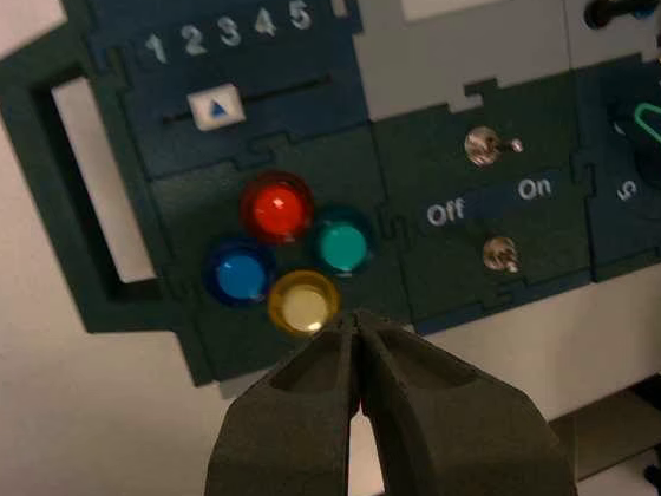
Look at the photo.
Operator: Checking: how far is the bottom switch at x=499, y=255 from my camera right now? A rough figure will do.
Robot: 0.25m from the camera.
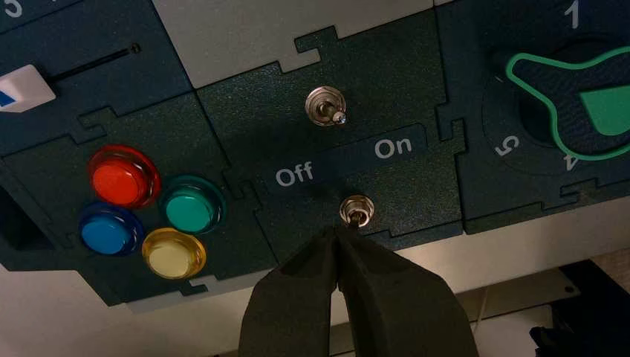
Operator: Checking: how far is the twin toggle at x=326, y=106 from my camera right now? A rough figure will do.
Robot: 0.13m from the camera.
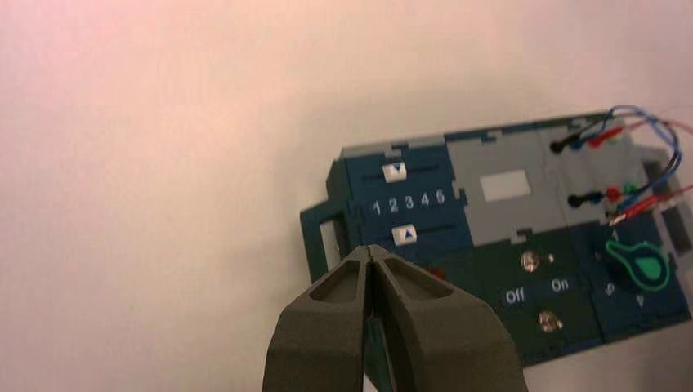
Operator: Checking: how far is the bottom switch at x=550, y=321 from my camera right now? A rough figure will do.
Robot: 0.31m from the camera.
